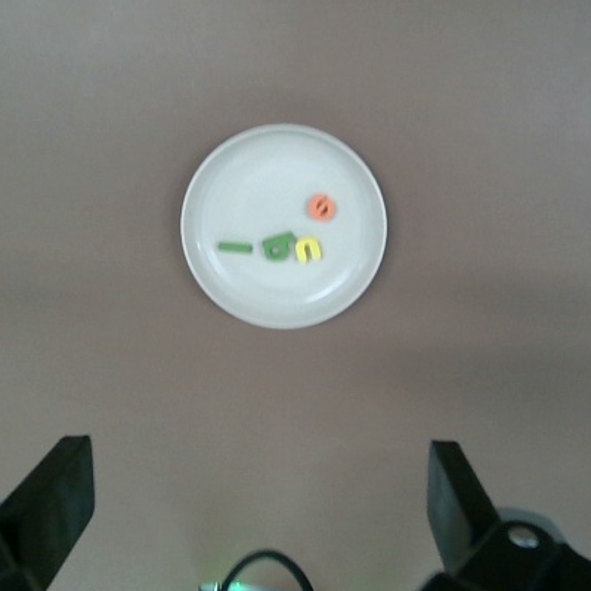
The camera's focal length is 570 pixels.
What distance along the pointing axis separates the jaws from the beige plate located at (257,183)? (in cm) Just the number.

41.1

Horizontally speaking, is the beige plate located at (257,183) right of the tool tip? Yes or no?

No.

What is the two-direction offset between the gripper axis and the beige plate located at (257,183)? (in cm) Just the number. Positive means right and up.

[-3.0, 7.2]

